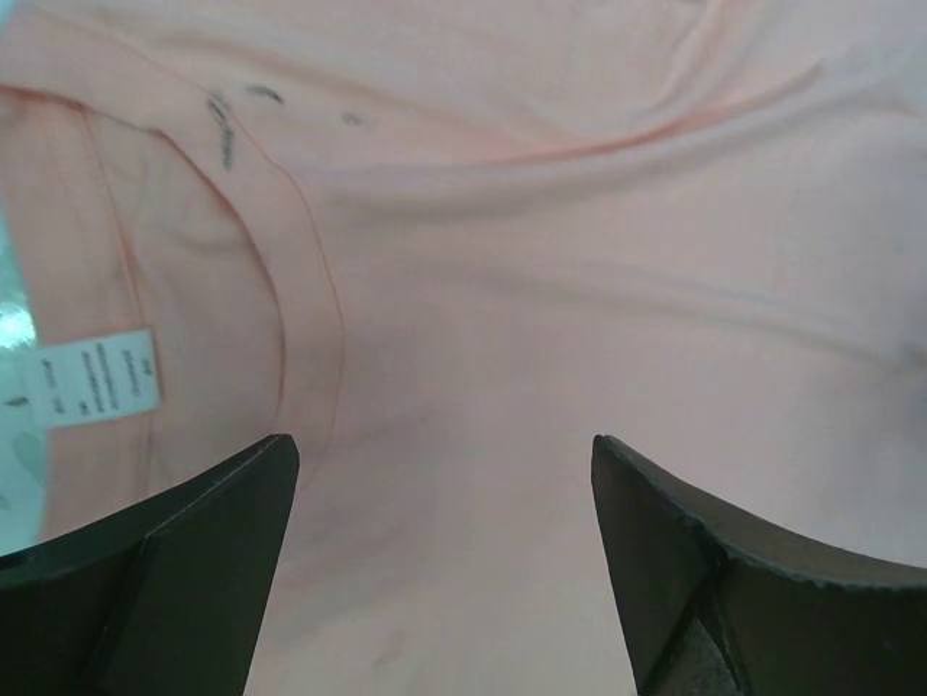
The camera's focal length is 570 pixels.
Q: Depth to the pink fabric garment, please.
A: 22.2 cm.
